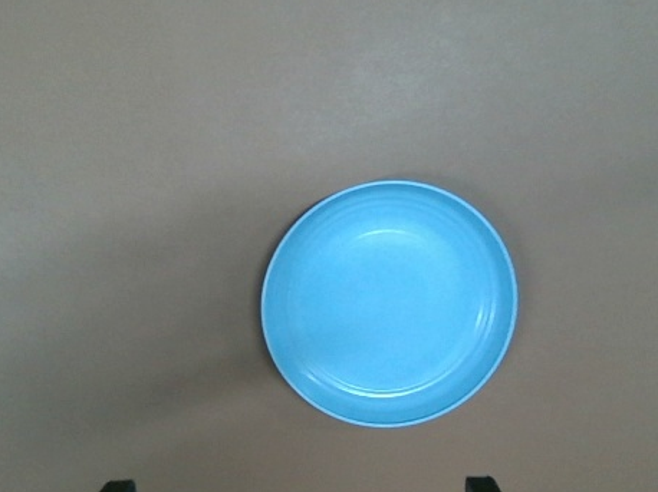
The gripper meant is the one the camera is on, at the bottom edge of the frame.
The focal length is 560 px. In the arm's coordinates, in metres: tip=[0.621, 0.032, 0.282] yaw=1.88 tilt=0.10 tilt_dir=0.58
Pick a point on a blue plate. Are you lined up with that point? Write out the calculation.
Blue plate: pixel (390, 303)
Where the gripper would land: (311, 283)
Error right in the picture ~ 0.063 m
Error up in the picture ~ -0.018 m
Picture right, in the arm's axes = (cos(yaw), sin(yaw)) = (cos(1.88), sin(1.88)) = (-0.304, 0.953)
Picture up, in the arm's axes = (-sin(yaw), cos(yaw)) = (-0.953, -0.304)
Move = error right * picture right + error up * picture up = 0.063 * (-0.304, 0.953) + (-0.018) * (-0.953, -0.304) = (-0.002, 0.066) m
Target = tip + move = (0.621, 0.032) + (-0.002, 0.066) = (0.619, 0.098) m
Length of the move = sqrt((-0.002)**2 + 0.066**2) = 0.066 m
Lined up (within 0.02 m)? 0.066 >= 0.02, so no
